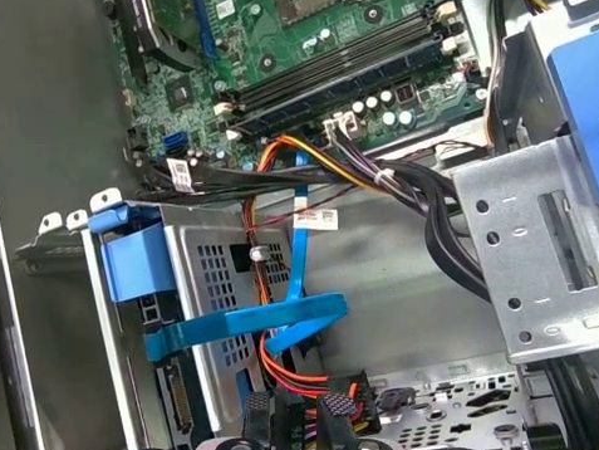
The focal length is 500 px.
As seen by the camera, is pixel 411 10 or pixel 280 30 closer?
pixel 411 10

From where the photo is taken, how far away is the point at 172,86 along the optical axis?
1.201 feet

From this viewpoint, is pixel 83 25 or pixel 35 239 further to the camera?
pixel 83 25

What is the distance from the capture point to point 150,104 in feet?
1.226

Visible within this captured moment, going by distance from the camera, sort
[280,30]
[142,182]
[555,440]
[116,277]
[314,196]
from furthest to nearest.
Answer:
1. [142,182]
2. [280,30]
3. [314,196]
4. [116,277]
5. [555,440]

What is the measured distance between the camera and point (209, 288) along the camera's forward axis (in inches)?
9.05

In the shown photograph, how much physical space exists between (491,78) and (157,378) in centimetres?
23.6

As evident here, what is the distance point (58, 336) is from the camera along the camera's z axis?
0.853 ft

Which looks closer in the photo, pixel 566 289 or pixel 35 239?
pixel 566 289

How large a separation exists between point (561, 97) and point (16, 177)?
9.48 inches

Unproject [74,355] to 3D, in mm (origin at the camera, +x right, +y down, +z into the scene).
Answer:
(-124, 72, 265)

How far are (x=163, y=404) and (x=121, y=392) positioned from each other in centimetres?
2.1

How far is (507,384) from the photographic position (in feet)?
0.905

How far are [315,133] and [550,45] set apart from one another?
17.5cm

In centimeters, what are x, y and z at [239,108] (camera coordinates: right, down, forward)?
(-4.1, -7.9, 33.6)

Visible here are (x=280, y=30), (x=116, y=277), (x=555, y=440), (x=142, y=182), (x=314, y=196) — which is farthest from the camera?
(x=142, y=182)

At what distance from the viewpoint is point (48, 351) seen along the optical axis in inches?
9.84

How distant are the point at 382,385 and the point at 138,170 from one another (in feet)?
0.750

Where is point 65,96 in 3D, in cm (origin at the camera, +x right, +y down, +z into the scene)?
(-15.3, -8.4, 31.5)

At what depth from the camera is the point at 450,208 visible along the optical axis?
0.814 ft

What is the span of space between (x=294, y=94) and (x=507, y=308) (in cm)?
22.4

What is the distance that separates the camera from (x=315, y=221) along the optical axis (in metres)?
0.281

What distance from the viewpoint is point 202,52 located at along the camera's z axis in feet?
1.120
